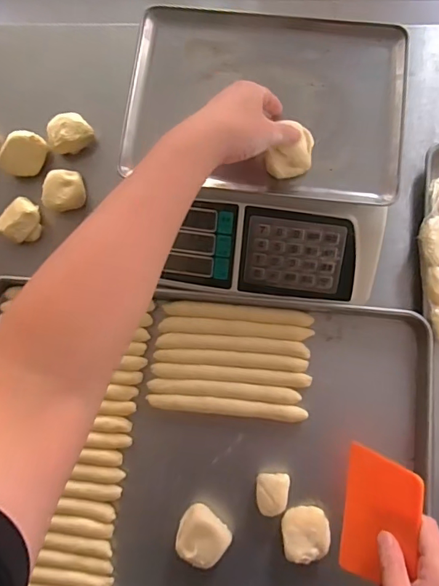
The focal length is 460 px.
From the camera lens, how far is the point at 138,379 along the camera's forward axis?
639 millimetres

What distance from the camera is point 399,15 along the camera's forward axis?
5.308ft

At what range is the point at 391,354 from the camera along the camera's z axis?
599 millimetres

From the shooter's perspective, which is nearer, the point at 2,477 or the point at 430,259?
the point at 2,477

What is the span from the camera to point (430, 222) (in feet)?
1.931

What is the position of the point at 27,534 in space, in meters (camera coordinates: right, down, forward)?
(-0.097, 0.121, 0.255)

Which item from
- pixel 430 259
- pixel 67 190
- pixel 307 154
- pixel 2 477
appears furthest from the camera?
pixel 67 190

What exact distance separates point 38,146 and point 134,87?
0.651 feet

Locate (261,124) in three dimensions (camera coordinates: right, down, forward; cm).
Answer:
(4.1, -16.3, 42.9)

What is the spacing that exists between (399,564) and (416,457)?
0.509ft

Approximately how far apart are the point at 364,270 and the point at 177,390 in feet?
0.932

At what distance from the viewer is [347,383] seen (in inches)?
24.28

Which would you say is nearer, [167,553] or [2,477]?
[2,477]

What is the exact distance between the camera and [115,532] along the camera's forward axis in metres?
0.628

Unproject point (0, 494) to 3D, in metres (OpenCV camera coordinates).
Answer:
(-0.107, 0.097, 0.245)

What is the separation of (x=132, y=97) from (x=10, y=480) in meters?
0.450

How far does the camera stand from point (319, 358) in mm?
621

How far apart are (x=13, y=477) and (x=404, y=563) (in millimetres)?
393

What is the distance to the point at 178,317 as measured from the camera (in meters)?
0.631

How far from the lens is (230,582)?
1.979 ft

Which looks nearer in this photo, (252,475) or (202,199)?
(202,199)

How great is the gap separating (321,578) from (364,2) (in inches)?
70.45

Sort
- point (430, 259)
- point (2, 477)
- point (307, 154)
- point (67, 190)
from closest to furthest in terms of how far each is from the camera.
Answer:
point (2, 477) → point (307, 154) → point (430, 259) → point (67, 190)
